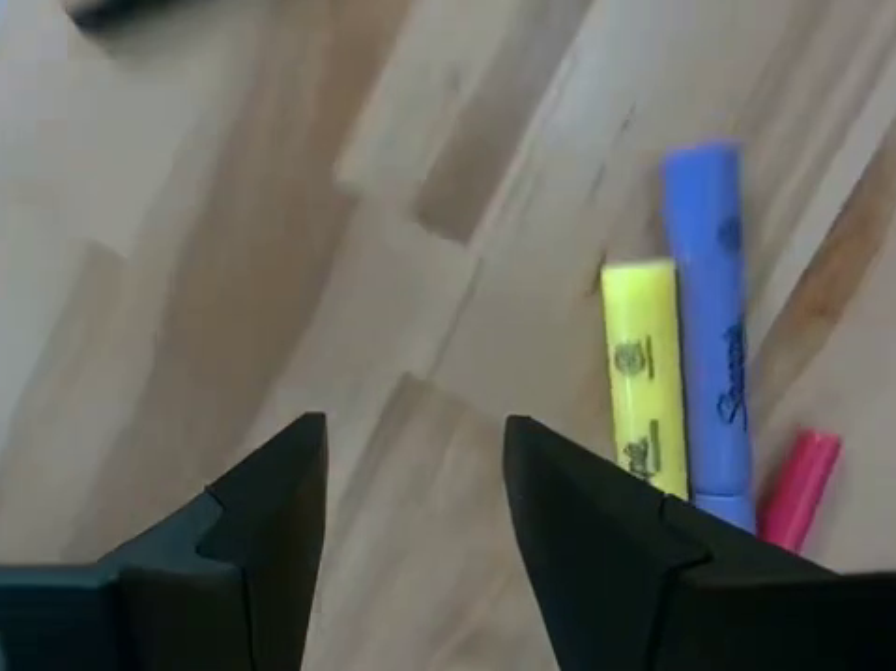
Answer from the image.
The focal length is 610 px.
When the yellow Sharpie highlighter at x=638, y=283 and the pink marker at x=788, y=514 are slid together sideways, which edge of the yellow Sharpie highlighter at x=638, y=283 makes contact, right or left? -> Right
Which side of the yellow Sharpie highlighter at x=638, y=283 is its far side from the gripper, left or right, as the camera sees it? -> Right
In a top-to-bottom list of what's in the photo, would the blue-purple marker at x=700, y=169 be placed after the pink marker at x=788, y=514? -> No
